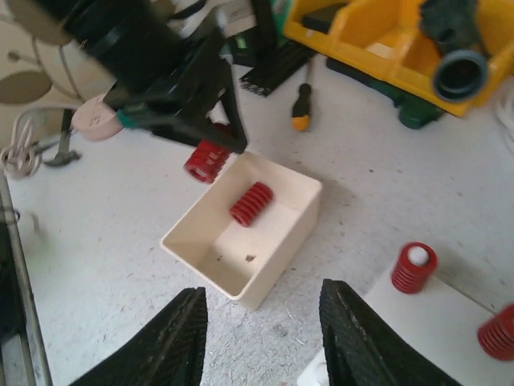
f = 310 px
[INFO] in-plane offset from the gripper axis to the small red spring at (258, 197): Left 0.2 centimeters, down 10.3 centimeters.
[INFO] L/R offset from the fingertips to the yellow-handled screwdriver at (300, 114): Right 5.9 centimeters.
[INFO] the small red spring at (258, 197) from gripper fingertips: 28.1 centimeters.
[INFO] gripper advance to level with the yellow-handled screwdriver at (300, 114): 38.4 centimeters.
